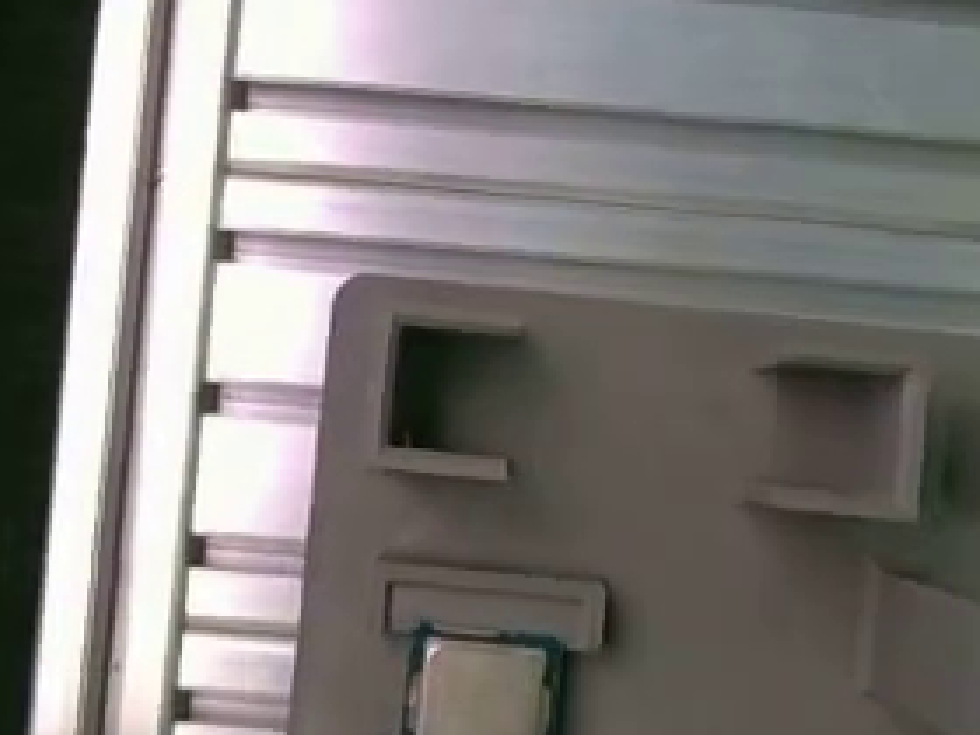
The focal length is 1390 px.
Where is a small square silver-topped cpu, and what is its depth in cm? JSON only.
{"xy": [484, 687], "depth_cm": 33.8}
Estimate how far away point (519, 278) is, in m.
0.364
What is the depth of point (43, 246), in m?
1.230
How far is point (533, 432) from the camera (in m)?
0.355
